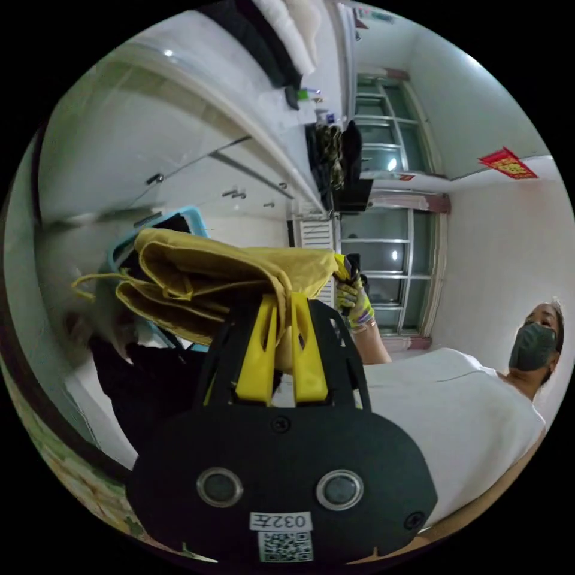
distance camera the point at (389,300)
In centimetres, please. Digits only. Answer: 319
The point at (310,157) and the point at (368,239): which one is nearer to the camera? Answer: point at (310,157)
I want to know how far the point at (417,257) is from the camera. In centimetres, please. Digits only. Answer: 270
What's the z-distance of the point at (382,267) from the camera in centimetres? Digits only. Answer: 299
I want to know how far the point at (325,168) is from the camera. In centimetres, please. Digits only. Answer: 79
